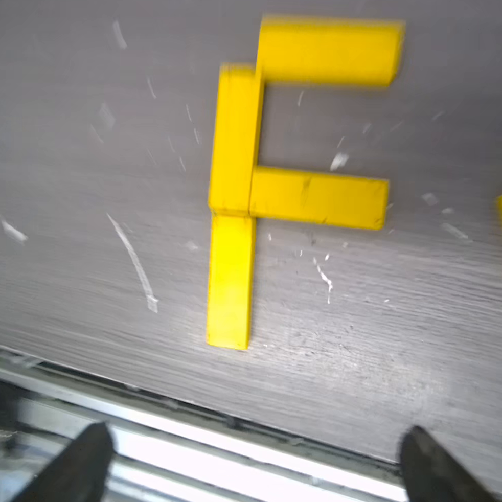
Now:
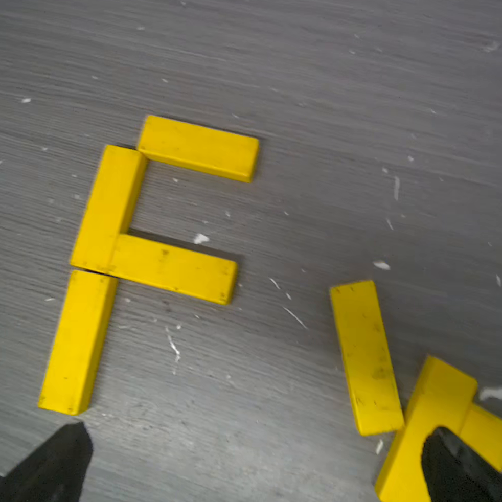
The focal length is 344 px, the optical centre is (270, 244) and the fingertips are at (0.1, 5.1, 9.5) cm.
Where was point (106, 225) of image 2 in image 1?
[237, 163]
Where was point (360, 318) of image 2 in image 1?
out of view
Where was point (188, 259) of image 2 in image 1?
[332, 187]
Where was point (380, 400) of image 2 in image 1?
out of view
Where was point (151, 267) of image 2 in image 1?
[293, 201]
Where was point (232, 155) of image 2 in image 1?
[367, 58]
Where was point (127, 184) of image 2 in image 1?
[253, 116]
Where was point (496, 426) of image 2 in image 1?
out of view
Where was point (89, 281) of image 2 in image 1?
[232, 224]
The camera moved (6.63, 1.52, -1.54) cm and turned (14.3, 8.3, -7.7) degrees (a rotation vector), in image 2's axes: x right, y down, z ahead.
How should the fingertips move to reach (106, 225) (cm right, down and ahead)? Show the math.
Same point in image 1: (237, 163)
Lens distortion: small
Corrected for the turn = (237, 163) rotated by (-14.3, -8.3, 7.7) degrees = (193, 242)
Shift in x = 193 − 106 = 87 px
Pixels from centre = 193 − 270 = -77 px
Depth = (focal length × move right − pixels from centre × move ahead) ÷ shift = (344 × 6.63 − (-77) × (-1.54)) ÷ 87 = (2280.72 − 118.58) ÷ 87 = 2162.14 ÷ 87 = 24.9 cm
Right of the camera = (x − centre x) × depth ÷ focal length = (106 − 270) × 24.9 ÷ 344 = -11.9 cm
Down from the camera = (y − centre y) × depth ÷ focal length = (225 − 244) × 24.9 ÷ 344 = -1.4 cm
From the fingertips = (right, down, depth) − fingertips = (-11.9, -1.4, 24.9) − (0.1, 5.1, 9.5) = (-12.0, -6.5, 15.4) cm
Between the fingers? no
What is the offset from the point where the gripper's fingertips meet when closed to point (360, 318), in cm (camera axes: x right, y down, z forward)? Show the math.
Same point in image 1: out of view, so can't triangulate
Depth by eye ≈ 22.8 cm
Right of the camera ≈ 6.0 cm
Down from the camera ≈ 4.6 cm
From the fingertips = (right, down, depth) − fingertips = (6.0, 4.6, 22.8) − (0.1, 5.1, 9.5) = (5.9, -0.5, 13.3) cm
Between the fingers? no
